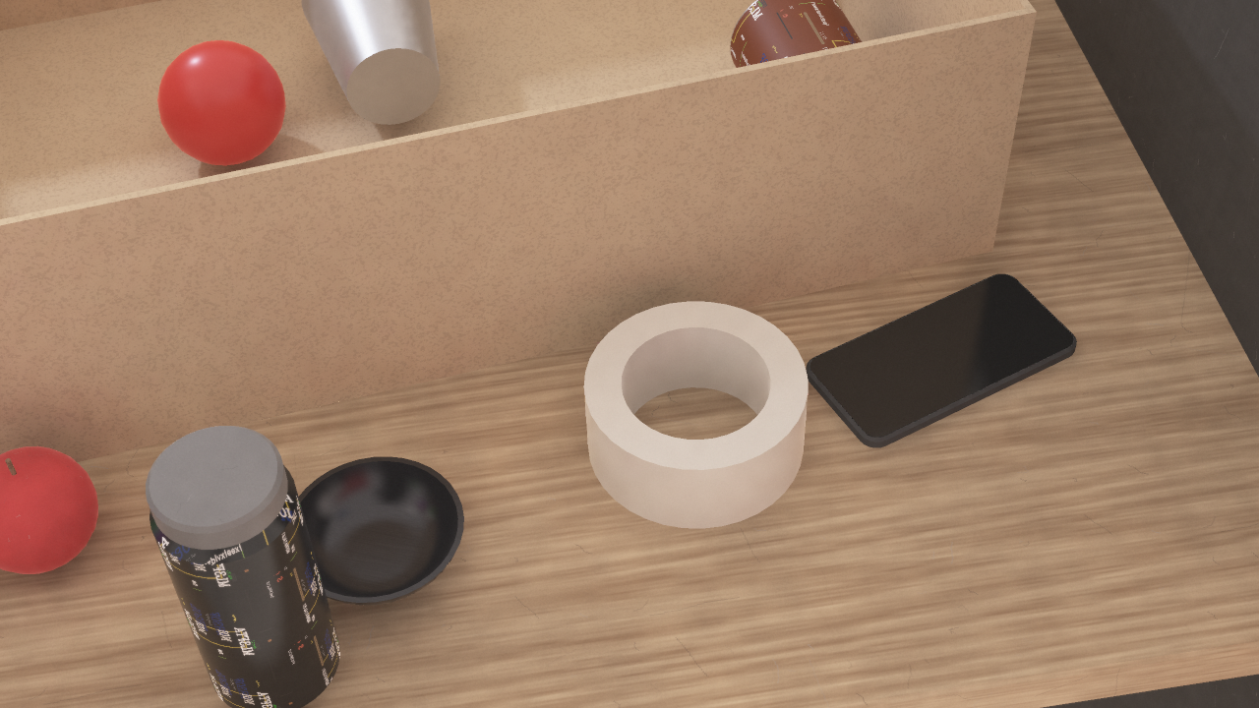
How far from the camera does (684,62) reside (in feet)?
3.658

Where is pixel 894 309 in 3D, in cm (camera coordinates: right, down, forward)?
(15.0, -2.5, 96.5)

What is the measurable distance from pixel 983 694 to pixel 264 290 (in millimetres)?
402

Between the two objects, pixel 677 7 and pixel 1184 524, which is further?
pixel 677 7

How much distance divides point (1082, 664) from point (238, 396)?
450 mm

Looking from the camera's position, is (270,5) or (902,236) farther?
(270,5)

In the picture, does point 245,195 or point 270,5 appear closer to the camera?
point 245,195

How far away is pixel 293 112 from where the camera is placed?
1091 millimetres

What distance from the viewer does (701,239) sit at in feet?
3.015

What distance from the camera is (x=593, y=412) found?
0.857m

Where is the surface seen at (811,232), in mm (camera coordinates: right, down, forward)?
(100, -67, 940)

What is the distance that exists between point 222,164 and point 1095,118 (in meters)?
0.542

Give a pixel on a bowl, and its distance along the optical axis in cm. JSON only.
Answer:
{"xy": [381, 528], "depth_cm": 86.7}

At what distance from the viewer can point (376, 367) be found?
0.919 meters

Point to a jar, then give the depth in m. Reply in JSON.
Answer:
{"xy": [243, 567], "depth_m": 0.709}

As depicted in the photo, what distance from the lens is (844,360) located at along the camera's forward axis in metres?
0.929

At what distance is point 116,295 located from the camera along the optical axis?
2.727 ft

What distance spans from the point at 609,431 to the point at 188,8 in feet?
1.682

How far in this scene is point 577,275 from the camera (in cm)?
91.2
